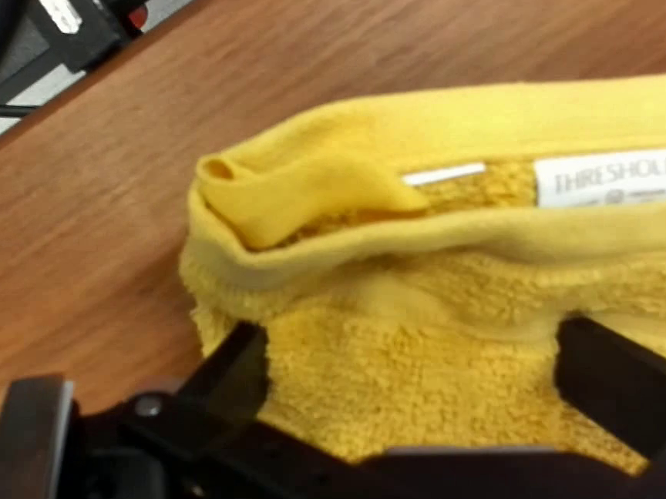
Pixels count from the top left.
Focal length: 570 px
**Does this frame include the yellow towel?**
yes

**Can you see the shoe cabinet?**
no

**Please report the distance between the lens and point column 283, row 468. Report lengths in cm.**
The camera sees point column 283, row 468 at a depth of 8.6 centimeters.

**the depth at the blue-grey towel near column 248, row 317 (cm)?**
I don't see the blue-grey towel anywhere in the frame.

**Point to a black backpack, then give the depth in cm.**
I can't see the black backpack here.

